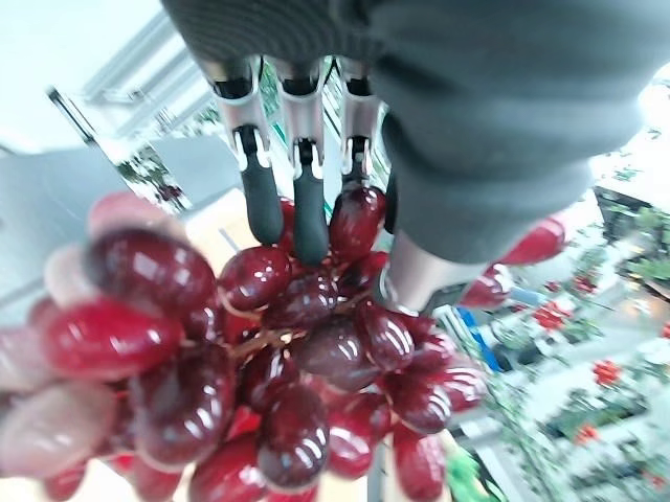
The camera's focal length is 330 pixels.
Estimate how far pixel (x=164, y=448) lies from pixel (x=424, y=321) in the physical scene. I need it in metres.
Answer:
Around 0.091 metres.
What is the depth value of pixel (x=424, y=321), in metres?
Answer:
Somewhere near 0.126 metres.
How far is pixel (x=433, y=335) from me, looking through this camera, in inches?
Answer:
Depth: 5.1 inches.
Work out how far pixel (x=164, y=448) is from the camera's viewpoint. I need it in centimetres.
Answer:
Estimated at 8.5 centimetres.
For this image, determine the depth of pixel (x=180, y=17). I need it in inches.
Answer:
That's 2.8 inches.
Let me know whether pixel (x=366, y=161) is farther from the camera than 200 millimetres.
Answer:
no
